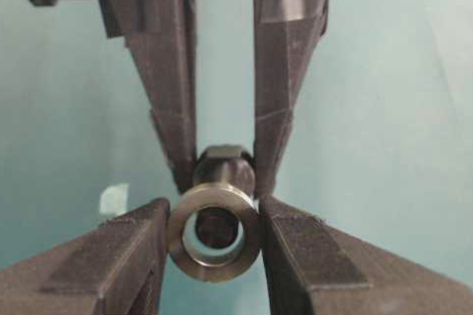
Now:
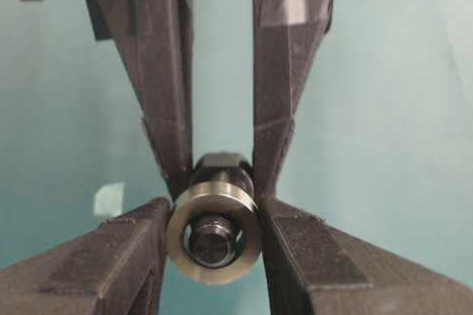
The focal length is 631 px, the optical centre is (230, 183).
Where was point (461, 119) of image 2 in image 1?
[450, 124]
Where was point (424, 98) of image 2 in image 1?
[415, 104]
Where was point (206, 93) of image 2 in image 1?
[206, 98]
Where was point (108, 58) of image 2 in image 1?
[112, 65]
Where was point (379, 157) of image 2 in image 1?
[372, 159]
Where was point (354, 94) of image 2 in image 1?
[348, 100]
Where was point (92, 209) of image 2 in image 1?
[98, 209]
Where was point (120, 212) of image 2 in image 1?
[124, 211]
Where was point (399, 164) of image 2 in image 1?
[391, 167]
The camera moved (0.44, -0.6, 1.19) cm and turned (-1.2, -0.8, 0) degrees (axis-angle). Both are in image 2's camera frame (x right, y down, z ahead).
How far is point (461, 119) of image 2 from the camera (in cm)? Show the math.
Same point in image 1: (450, 124)
Lens distortion: small
With the camera's turn undone = (450, 124) rotated by (1.2, 0.8, 0) degrees = (460, 110)
Disparity in y = 110 − 119 = -9 px, too small to triangulate
Estimated depth ≈ 32.3 cm
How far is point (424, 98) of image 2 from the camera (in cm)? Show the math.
Same point in image 1: (415, 104)
Lens distortion: small
With the camera's turn undone = (415, 104) rotated by (1.2, 0.8, 0) degrees = (425, 90)
Disparity in y = 90 − 98 = -8 px, too small to triangulate
Estimated depth ≈ 32.7 cm
